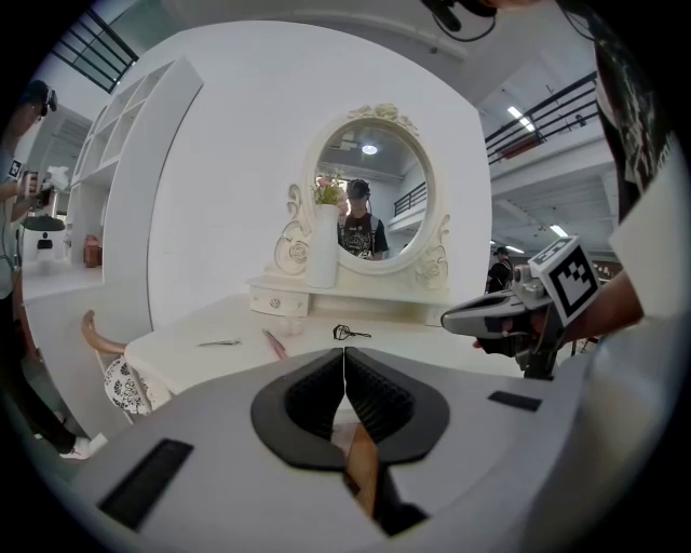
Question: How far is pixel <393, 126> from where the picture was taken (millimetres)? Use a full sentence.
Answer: By my estimate, pixel <393, 126> is 519 millimetres from the camera.

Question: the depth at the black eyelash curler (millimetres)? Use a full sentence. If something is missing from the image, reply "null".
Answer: The distance from the camera to the black eyelash curler is 366 millimetres.

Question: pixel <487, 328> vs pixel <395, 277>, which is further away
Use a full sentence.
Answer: Between pixel <487, 328> and pixel <395, 277>, the object deeper in the scene is pixel <395, 277>.

